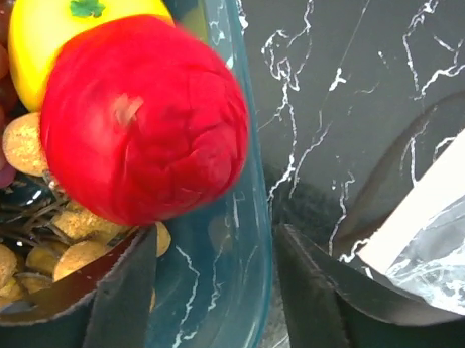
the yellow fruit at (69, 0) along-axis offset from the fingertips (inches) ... 2.3
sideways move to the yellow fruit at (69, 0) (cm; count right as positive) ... -5.2
